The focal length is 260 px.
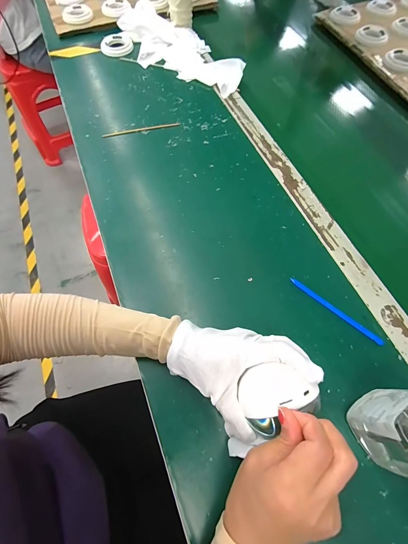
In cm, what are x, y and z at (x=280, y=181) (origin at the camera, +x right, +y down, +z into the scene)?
(13.0, -15.3, 45.1)

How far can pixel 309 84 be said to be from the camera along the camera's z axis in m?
1.010

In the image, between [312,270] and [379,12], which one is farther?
[379,12]

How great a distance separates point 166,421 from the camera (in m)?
0.299

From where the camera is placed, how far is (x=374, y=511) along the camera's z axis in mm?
264

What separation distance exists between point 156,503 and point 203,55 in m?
0.889

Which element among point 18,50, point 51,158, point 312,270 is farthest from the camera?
point 51,158

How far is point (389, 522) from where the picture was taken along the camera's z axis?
0.849 ft

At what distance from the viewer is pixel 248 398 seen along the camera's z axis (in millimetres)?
250

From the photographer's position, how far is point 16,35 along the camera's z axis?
41.28 inches

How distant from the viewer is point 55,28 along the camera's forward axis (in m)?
0.676

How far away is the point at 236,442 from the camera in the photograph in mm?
264

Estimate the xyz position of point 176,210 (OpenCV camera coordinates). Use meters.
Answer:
(-0.044, -0.098, 0.420)

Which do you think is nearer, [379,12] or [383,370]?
[383,370]

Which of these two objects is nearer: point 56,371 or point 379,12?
point 379,12

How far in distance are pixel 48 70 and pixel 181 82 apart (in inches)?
40.71

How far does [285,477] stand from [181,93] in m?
0.655

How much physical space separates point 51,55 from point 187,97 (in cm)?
36.3

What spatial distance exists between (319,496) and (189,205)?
1.215 feet

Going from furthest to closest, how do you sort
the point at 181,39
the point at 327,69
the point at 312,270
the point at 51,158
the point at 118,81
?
the point at 51,158 → the point at 327,69 → the point at 181,39 → the point at 118,81 → the point at 312,270

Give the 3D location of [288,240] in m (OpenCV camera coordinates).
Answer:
(0.125, -0.047, 0.395)

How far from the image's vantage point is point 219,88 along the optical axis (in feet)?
1.846

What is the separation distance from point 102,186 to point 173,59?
0.413 metres
